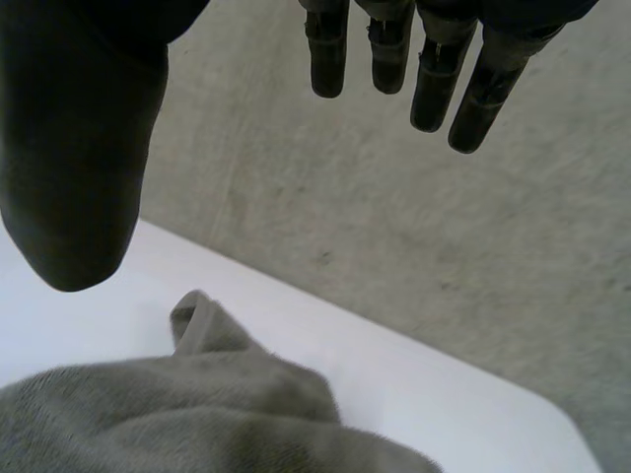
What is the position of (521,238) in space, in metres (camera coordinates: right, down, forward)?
(0.315, 0.009, 0.582)

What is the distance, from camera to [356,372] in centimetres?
54.4

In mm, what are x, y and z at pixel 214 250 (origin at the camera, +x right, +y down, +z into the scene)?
(-182, 33, 724)

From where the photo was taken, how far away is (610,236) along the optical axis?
55.0 cm

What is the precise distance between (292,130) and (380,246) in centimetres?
24.1

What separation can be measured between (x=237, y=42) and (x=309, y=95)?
5.96 inches

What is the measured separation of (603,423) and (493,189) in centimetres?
40.6

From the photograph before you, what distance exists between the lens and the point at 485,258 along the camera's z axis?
60.2cm

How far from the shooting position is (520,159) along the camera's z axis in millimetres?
561

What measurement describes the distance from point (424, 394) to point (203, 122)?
564 mm

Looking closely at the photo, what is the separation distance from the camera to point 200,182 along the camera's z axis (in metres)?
0.706

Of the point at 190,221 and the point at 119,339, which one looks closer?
the point at 119,339

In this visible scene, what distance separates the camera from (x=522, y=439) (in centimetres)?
52.3

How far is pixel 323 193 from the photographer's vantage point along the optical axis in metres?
0.649

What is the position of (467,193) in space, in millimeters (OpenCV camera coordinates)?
(237, -60, 590)

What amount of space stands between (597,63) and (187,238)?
0.696m

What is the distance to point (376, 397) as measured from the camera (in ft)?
1.682

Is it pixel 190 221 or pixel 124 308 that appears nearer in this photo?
pixel 124 308

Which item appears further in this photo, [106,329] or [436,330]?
[436,330]

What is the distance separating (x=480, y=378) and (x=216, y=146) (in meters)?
0.585

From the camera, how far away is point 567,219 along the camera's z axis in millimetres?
560
